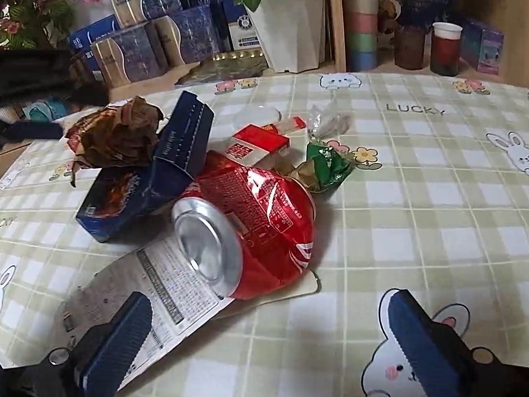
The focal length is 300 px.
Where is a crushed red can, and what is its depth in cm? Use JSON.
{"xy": [231, 244], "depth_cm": 16.6}
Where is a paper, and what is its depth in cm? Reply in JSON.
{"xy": [183, 302], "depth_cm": 19.5}
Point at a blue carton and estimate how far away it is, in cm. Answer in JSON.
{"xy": [125, 193], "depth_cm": 27.8}
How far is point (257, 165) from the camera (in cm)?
28.3
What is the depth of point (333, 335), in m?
0.193
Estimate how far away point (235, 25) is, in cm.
70.8
